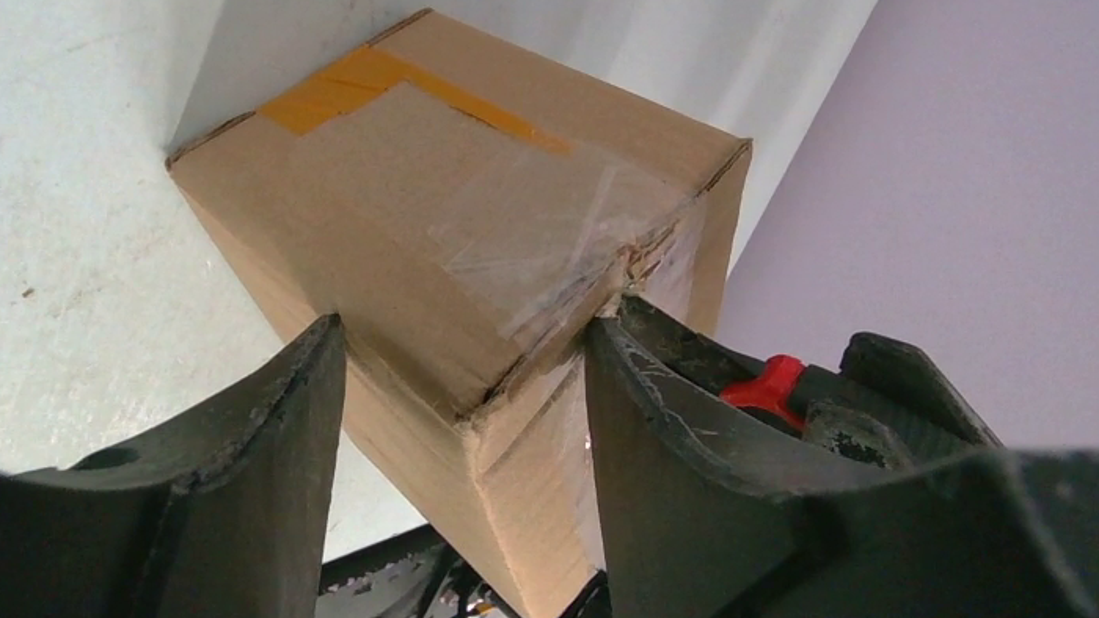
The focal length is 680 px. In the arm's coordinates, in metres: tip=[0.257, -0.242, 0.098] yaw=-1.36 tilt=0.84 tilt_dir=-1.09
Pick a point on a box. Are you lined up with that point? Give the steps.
Box: at (456, 190)
Spot straight below the gripper: (466, 331)
Error right in the image: about 0.019 m
Error up in the image: about 0.018 m
Image right, in the arm's axes = (cos(yaw), sin(yaw)) = (cos(-1.36), sin(-1.36)) = (0.209, -0.978)
Image up, in the arm's axes = (-sin(yaw), cos(yaw)) = (0.978, 0.209)
Move = error right * image right + error up * image up = 0.019 * (0.209, -0.978) + 0.018 * (0.978, 0.209) = (0.022, -0.015) m
Target = tip + move = (0.257, -0.242) + (0.022, -0.015) = (0.279, -0.257) m
Length of the move = sqrt(0.022^2 + (-0.015)^2) = 0.027 m
Lined up (within 0.02 m)? 0.027 >= 0.02, so no
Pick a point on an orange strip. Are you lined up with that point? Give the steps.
Orange strip: at (349, 83)
Spot straight below the gripper: (466, 331)
Error right in the image: about 0.033 m, ignoring height (the point only appears left of the landing spot because of the viewpoint)
Error up in the image: about 0.024 m
Image right, in the arm's axes = (cos(yaw), sin(yaw)) = (cos(-1.36), sin(-1.36)) = (0.209, -0.978)
Image up, in the arm's axes = (-sin(yaw), cos(yaw)) = (0.978, 0.209)
Move = error right * image right + error up * image up = 0.033 * (0.209, -0.978) + 0.024 * (0.978, 0.209) = (0.030, -0.027) m
Target = tip + move = (0.257, -0.242) + (0.030, -0.027) = (0.287, -0.269) m
Length of the move = sqrt(0.030^2 + (-0.027)^2) = 0.040 m
Lined up (within 0.02 m)? 0.040 >= 0.02, so no
